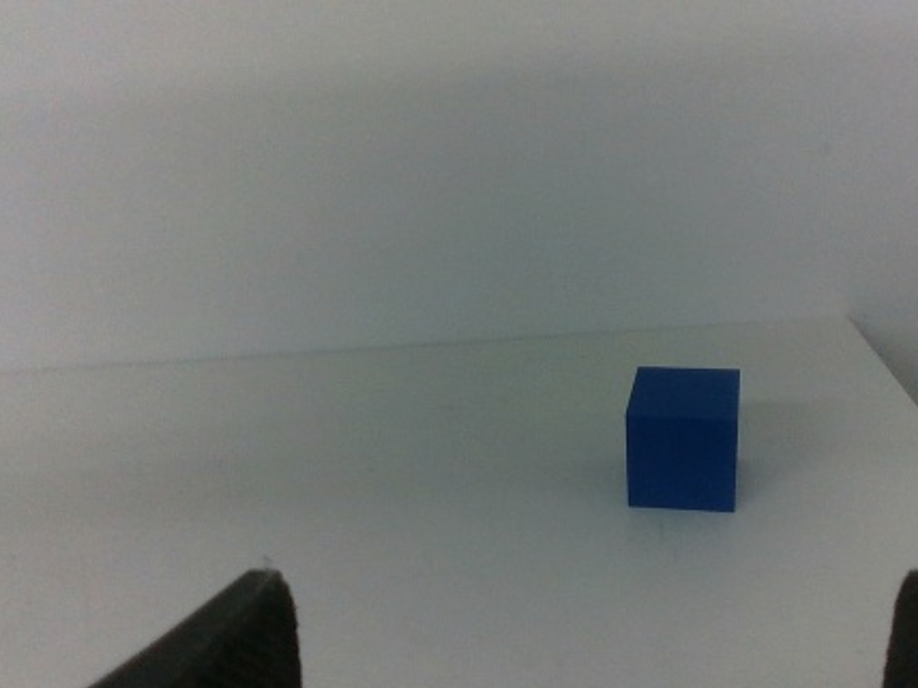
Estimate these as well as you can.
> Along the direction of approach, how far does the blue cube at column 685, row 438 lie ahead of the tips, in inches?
Roughly 12.1 inches
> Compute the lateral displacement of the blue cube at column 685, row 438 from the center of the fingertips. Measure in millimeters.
Right: 60 millimeters
